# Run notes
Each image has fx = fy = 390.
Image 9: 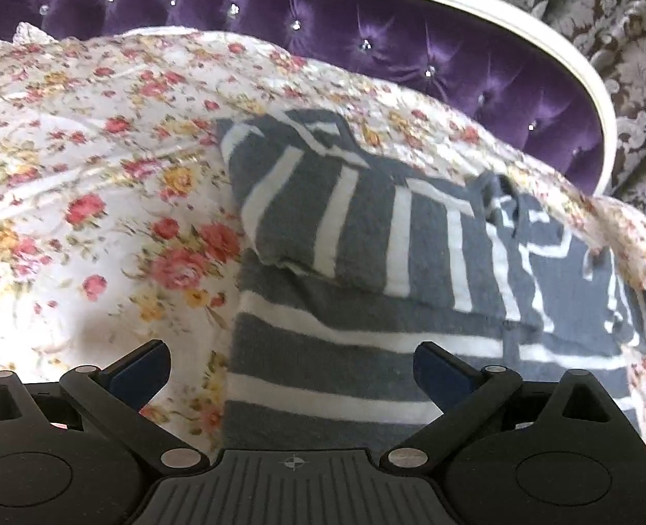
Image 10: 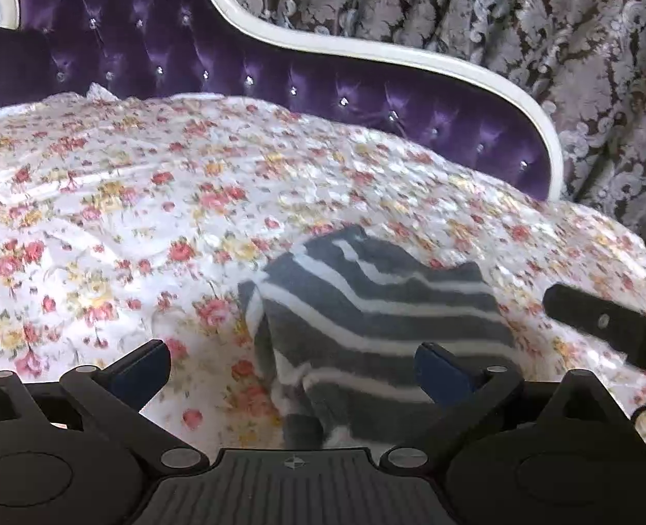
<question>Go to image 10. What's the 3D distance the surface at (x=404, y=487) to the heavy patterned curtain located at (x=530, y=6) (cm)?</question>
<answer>79.9</answer>
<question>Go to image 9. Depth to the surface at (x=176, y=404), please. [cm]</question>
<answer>14.9</answer>
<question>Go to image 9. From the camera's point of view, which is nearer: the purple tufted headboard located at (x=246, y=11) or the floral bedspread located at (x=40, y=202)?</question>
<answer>floral bedspread</answer>
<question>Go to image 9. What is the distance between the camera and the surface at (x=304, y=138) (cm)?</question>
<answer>28.8</answer>
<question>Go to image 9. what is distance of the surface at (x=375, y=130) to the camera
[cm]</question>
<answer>37.4</answer>
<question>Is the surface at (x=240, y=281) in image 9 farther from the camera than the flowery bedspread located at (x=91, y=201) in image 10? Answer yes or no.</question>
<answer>No.</answer>
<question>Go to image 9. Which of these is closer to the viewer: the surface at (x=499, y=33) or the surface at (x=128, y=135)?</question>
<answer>surface at (x=128, y=135)</answer>
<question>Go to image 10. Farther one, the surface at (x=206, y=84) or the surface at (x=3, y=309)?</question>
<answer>surface at (x=206, y=84)</answer>
